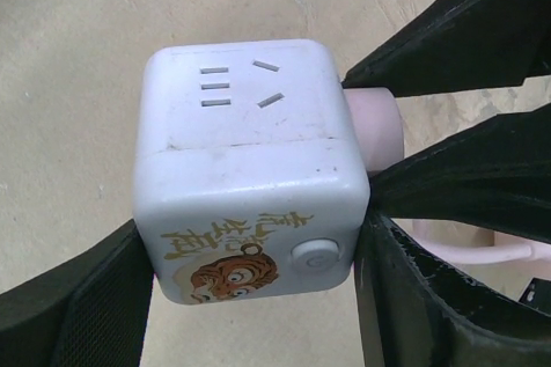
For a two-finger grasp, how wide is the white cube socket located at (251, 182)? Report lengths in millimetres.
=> roughly 54mm
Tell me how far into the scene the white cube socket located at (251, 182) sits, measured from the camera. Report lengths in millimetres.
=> Its depth is about 113mm.
